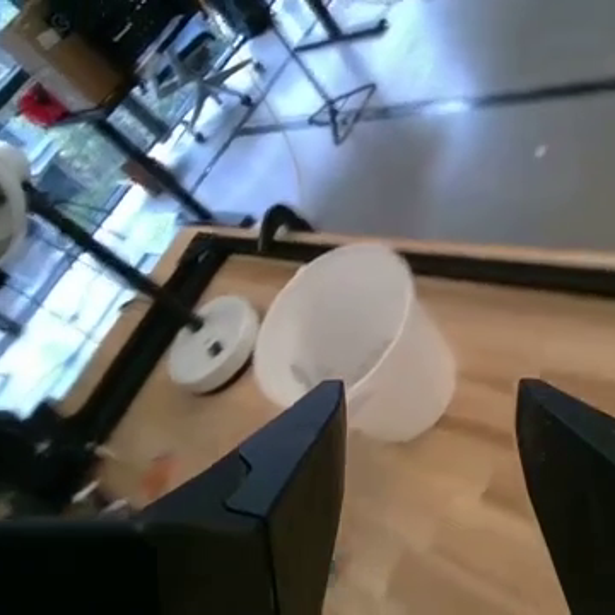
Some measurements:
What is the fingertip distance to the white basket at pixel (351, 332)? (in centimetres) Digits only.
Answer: 40
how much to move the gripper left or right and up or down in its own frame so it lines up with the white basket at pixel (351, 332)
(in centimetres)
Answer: 4 to the left and 14 down
